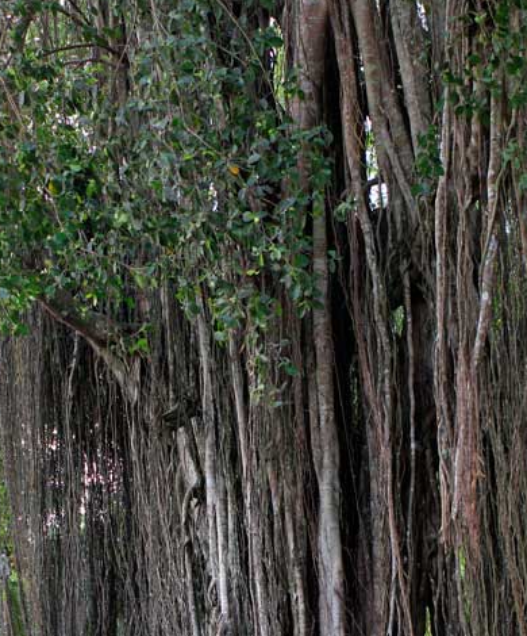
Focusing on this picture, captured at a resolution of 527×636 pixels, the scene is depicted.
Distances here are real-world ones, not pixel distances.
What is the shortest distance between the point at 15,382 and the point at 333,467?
2283 millimetres

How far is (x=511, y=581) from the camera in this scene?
561cm

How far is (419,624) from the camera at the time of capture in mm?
5997

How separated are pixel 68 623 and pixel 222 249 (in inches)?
121

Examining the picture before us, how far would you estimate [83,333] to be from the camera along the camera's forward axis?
673 cm

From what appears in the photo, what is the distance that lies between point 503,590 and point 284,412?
1.30m

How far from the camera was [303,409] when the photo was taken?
6.10 metres

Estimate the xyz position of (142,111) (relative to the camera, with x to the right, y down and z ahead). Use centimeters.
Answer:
(-54, -92, 563)

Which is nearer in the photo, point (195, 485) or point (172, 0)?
point (172, 0)

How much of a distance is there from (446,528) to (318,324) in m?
1.26

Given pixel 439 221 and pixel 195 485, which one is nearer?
pixel 439 221

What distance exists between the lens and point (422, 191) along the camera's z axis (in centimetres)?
563

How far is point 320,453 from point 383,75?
182cm

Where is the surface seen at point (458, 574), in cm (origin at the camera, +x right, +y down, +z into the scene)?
(89, 116, 576)

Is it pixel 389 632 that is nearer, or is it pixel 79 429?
pixel 389 632

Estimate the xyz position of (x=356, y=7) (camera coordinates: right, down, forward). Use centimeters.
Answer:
(44, -147, 606)

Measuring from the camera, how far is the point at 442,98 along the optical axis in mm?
5564

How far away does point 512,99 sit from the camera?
5.18m

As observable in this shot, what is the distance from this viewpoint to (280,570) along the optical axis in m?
6.01

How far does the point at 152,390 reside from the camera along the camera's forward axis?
265 inches

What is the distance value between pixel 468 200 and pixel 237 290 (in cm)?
108
